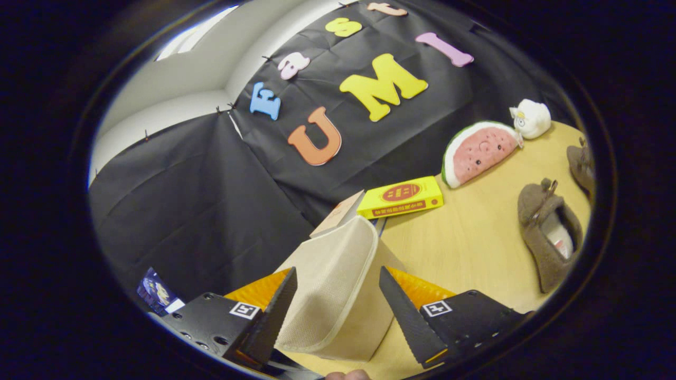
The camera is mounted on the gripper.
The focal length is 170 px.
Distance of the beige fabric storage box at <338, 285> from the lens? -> The distance between the lens and the beige fabric storage box at <338, 285> is 14.4 cm.
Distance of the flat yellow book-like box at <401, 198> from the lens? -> The distance between the lens and the flat yellow book-like box at <401, 198> is 49.5 cm.
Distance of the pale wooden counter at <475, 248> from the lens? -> The distance between the lens and the pale wooden counter at <475, 248> is 21.3 cm.
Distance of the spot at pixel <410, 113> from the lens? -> The distance between the lens and the spot at pixel <410, 113> is 66.2 cm.
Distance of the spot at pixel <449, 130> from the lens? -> The distance between the lens and the spot at pixel <449, 130> is 61.4 cm.
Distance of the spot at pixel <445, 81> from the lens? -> The distance between the lens and the spot at pixel <445, 81> is 50.0 cm.
